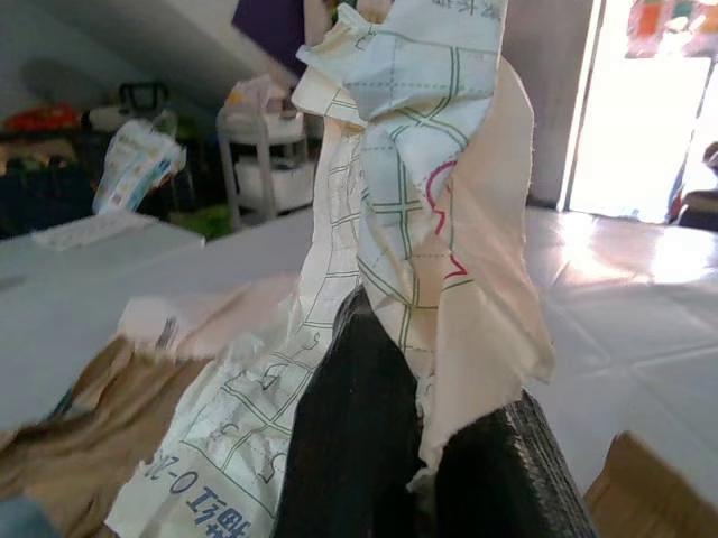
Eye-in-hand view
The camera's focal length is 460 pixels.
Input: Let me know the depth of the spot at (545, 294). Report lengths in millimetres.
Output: Estimated at 425 millimetres.
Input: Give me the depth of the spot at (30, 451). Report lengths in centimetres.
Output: I'd estimate 22.0 centimetres.
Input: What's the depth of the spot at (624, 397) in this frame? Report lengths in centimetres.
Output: That's 28.6 centimetres.
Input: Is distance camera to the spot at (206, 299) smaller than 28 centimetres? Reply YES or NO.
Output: NO
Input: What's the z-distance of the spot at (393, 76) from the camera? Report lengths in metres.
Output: The depth is 0.072 metres.
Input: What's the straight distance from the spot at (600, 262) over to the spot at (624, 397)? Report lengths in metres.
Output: Somewhere around 0.244 metres.
